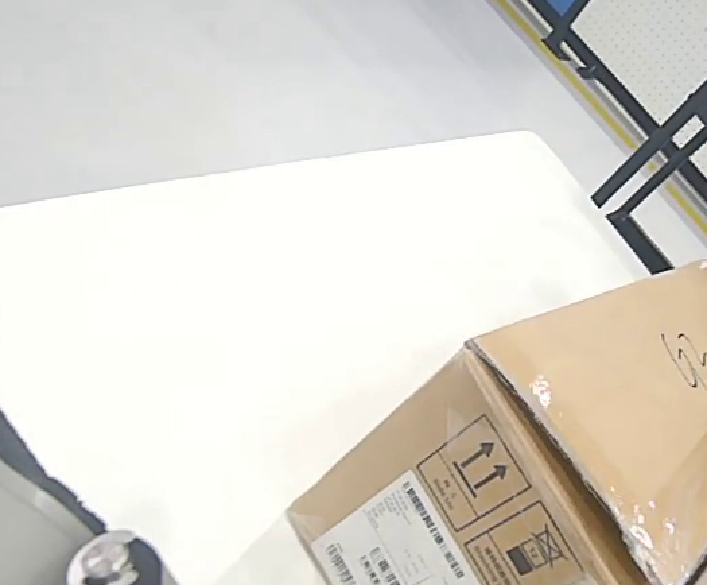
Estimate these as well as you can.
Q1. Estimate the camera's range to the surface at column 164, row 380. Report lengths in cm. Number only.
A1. 36.0

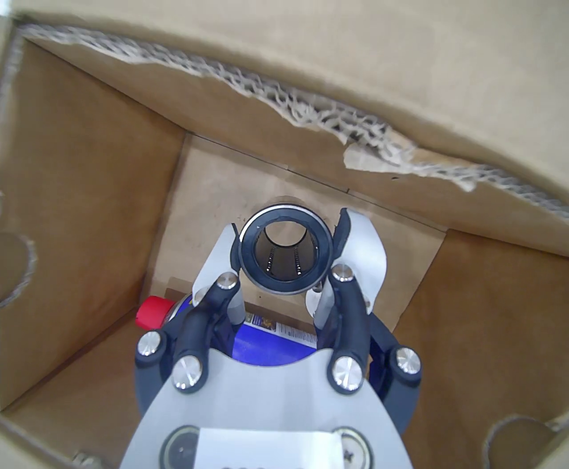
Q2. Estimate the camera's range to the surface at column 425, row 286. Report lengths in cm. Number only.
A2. 21.0

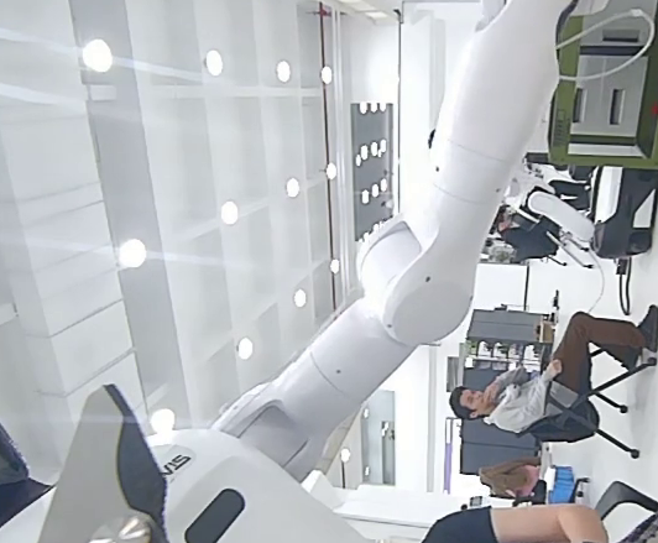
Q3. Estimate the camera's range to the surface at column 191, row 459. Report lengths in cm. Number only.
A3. 50.2

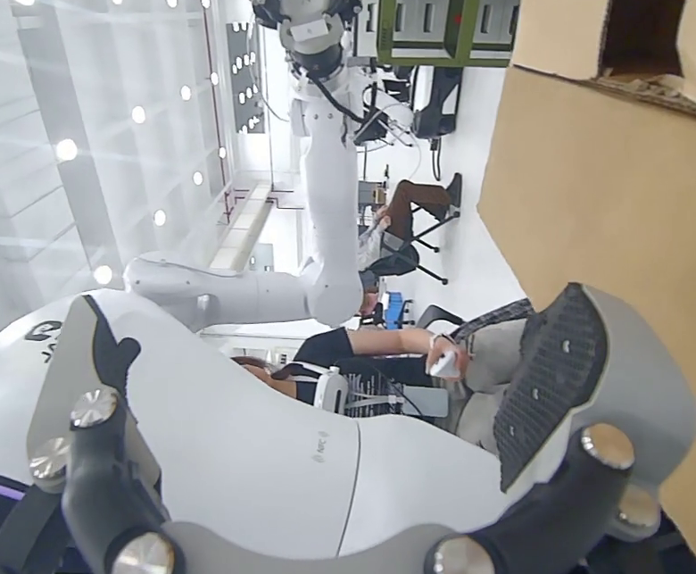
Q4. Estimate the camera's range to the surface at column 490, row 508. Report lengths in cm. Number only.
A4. 41.0

